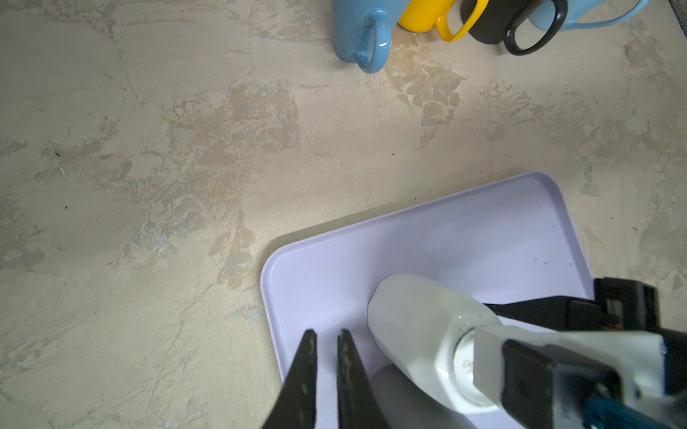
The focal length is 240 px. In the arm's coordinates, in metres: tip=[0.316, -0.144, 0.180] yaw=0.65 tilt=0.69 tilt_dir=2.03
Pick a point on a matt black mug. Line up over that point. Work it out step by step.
Matt black mug: pixel (504, 14)
Spot straight below the gripper: (309, 293)
Offset right in the image ~ 0.233 m
Offset up in the image ~ 0.309 m
Image right, in the arm's axes = (cos(yaw), sin(yaw)) = (cos(0.65), sin(0.65)) = (0.796, 0.605)
Image up, in the arm's axes = (-sin(yaw), cos(yaw)) = (-0.605, 0.796)
Move = offset right * image right + offset up * image up = 0.233 * (0.796, 0.605) + 0.309 * (-0.605, 0.796) = (-0.001, 0.387) m
New position = tip + move = (0.316, -0.144) + (-0.001, 0.387) = (0.315, 0.243) m
Distance to move = sqrt((-0.001)**2 + 0.387**2) = 0.387 m
Already lined up (within 0.02 m)? 0.387 >= 0.02, so no
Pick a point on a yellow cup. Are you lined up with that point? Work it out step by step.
Yellow cup: pixel (423, 16)
Spot straight below the gripper: (309, 293)
Offset right in the image ~ 0.129 m
Offset up in the image ~ 0.295 m
Image right, in the arm's axes = (cos(yaw), sin(yaw)) = (cos(0.65), sin(0.65)) = (0.796, 0.605)
Image up, in the arm's axes = (-sin(yaw), cos(yaw)) = (-0.605, 0.796)
Move = offset right * image right + offset up * image up = 0.129 * (0.796, 0.605) + 0.295 * (-0.605, 0.796) = (-0.076, 0.313) m
New position = tip + move = (0.316, -0.144) + (-0.076, 0.313) = (0.240, 0.169) m
Distance to move = sqrt((-0.076)**2 + 0.313**2) = 0.322 m
Lined up (within 0.02 m)? 0.322 >= 0.02, so no
